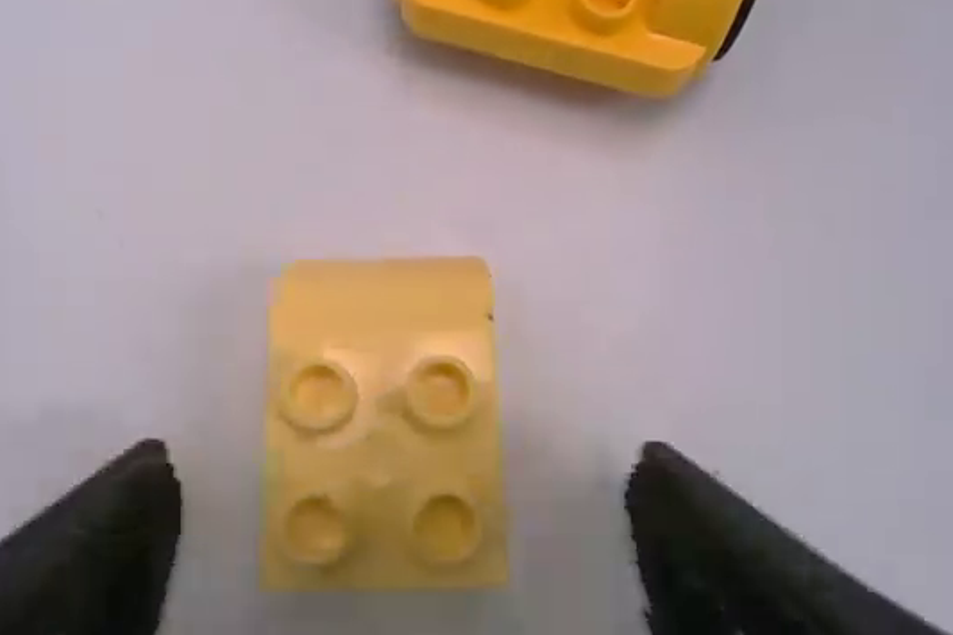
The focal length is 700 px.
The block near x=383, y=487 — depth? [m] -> I'd estimate 0.088 m.
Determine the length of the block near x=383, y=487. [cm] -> Best guess, 4.3 cm.
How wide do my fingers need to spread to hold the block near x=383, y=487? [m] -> The block near x=383, y=487: about 0.030 m.
